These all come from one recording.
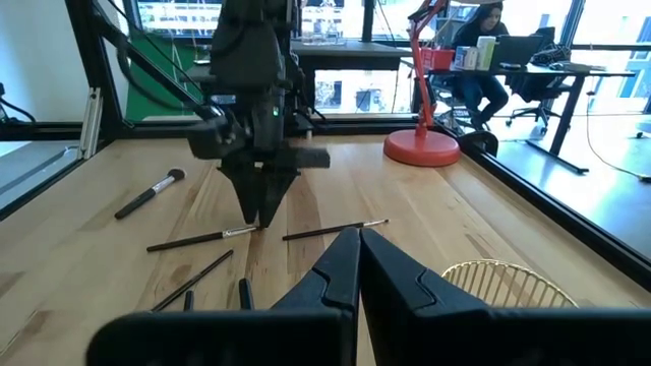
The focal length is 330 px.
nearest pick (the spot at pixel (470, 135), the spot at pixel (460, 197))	spot at pixel (460, 197)
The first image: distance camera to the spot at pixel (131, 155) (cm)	61.5
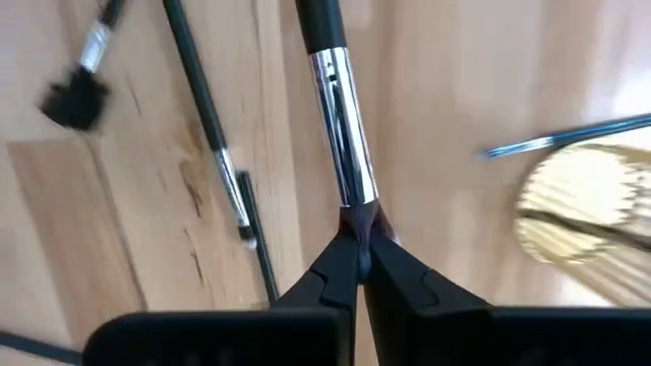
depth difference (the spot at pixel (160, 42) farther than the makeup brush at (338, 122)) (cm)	5.5
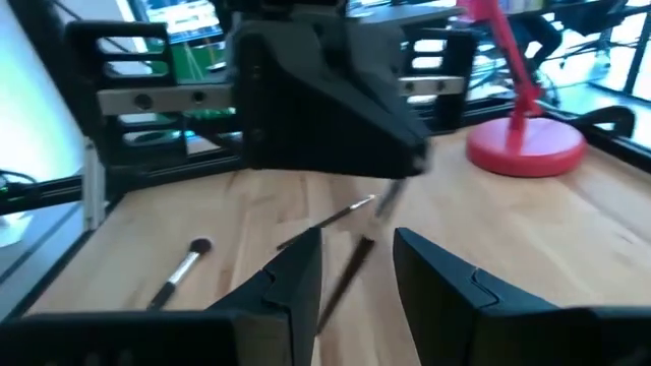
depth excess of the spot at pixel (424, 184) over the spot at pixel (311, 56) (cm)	32.4
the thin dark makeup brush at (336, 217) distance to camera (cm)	41.5
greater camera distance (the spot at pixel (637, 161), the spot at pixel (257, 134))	spot at pixel (637, 161)
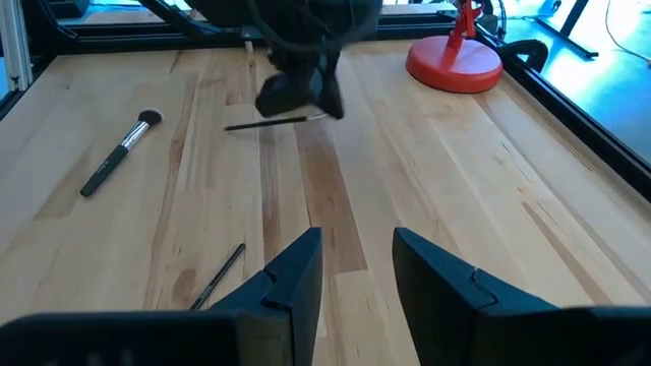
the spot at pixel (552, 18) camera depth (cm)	302.1
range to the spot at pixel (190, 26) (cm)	54.6
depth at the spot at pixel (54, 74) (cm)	48.7
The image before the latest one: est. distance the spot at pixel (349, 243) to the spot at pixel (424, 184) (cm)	14.7
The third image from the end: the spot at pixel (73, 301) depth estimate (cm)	17.7
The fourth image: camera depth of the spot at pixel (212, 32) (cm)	55.5
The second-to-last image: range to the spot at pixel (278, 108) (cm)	13.2
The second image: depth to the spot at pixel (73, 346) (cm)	18.4
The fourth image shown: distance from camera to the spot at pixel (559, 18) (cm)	299.5
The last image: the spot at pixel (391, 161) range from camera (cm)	38.3
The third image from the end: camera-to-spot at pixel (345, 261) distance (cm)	7.8
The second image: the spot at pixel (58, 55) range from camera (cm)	14.5
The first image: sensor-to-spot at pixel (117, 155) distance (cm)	61.3
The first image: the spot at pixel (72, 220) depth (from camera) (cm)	42.2
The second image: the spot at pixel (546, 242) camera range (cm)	18.5
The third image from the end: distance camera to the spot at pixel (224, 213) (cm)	17.5
